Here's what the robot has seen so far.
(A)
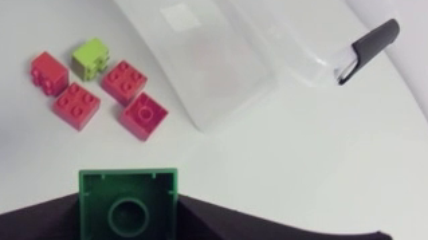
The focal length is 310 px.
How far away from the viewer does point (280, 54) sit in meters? Depth: 0.158 m.
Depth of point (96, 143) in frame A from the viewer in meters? Around 0.262 m.
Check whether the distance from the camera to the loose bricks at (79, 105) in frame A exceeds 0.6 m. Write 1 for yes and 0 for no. 0
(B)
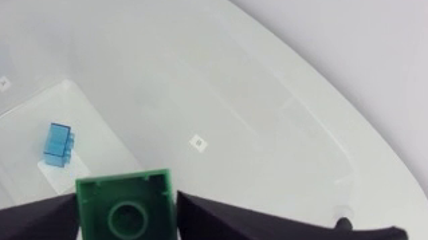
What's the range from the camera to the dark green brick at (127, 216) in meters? About 0.119 m.
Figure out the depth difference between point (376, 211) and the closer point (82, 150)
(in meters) About 0.125 m.
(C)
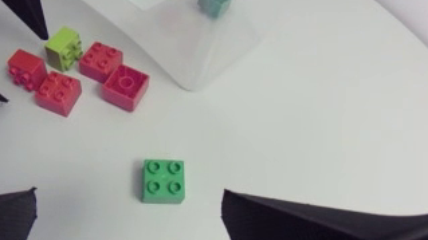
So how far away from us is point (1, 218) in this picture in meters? Its depth is about 0.063 m.
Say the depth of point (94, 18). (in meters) About 0.321 m from the camera.
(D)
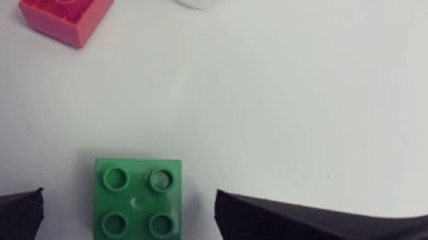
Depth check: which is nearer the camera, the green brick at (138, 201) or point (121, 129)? the green brick at (138, 201)
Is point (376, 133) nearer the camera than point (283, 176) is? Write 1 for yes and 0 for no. 0
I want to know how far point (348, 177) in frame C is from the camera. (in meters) I'd say 0.302 m.
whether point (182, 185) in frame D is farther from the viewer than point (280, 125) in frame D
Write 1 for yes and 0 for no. 0
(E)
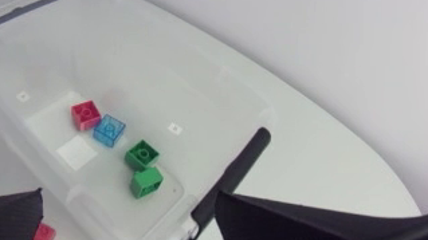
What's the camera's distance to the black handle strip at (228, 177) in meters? I'd estimate 0.209 m.
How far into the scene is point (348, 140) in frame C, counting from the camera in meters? About 0.327 m from the camera.
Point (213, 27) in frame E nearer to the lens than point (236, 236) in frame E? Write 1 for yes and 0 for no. 0
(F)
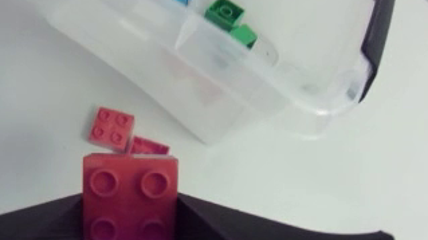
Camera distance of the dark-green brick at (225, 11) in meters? 0.308 m or so.
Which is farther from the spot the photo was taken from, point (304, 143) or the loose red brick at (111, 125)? Point (304, 143) is deeper.
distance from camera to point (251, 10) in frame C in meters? Roughly 0.240 m from the viewpoint.
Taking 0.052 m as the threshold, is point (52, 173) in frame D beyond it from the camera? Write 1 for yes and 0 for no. 1
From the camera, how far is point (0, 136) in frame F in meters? Estimated at 0.237 m.
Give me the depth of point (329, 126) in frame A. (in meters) Somewhere near 0.394 m.
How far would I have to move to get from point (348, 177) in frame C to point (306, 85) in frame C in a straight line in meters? About 0.115 m, straight-line.
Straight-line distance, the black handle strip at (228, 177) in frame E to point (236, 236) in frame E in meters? Somewhere around 0.114 m.
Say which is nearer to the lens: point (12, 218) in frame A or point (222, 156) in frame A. Closer: point (12, 218) in frame A
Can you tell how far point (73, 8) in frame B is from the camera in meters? Roughly 0.372 m.
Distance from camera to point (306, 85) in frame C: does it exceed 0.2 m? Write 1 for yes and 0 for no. 1
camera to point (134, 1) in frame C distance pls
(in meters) I'd say 0.260 m.
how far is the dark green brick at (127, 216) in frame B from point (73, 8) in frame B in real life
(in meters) Around 0.357 m, point to point.
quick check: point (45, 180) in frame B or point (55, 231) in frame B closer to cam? Point (55, 231) in frame B is nearer the lens.
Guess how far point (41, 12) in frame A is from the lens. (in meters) The camera is 0.289 m from point (41, 12) in frame A.
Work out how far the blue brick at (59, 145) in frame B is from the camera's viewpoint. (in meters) 0.248 m.
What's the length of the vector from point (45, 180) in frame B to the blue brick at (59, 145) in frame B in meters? Close to 0.041 m.
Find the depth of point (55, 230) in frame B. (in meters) 0.085 m.
